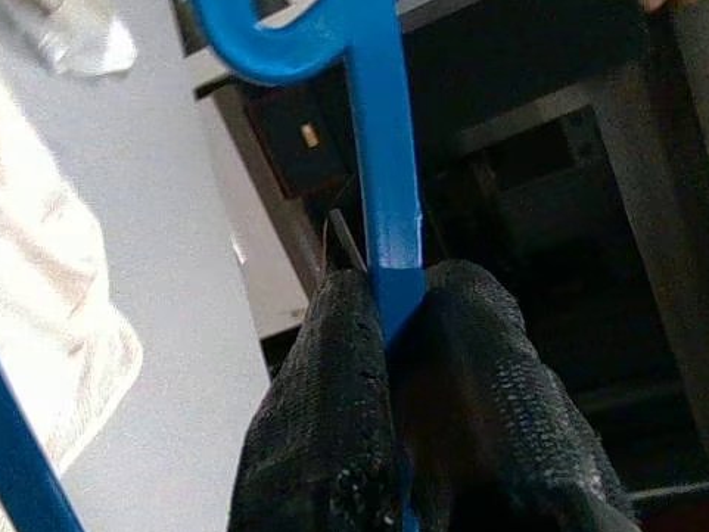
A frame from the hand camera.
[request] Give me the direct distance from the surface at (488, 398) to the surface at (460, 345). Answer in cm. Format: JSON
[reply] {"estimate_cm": 0.9}
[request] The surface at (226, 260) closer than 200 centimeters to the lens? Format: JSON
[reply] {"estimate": true}
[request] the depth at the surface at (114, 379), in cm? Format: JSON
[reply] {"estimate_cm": 39.3}
